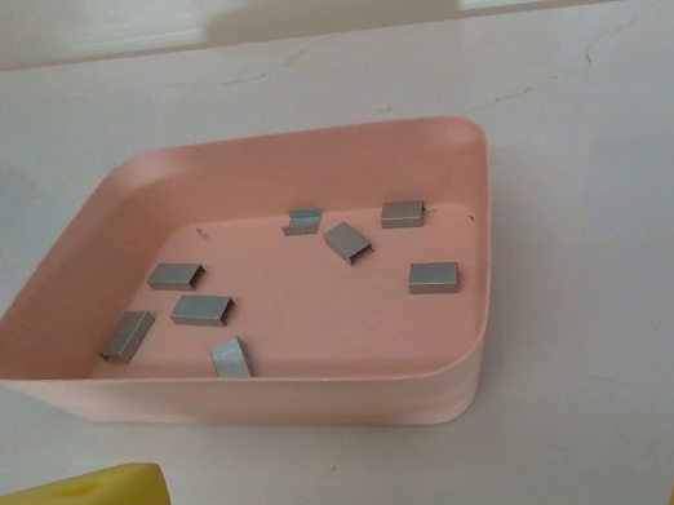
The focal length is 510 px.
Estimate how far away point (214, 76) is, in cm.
39.2
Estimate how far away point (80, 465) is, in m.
0.192
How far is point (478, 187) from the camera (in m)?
0.225
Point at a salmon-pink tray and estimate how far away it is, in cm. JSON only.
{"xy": [284, 398], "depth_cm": 15.8}
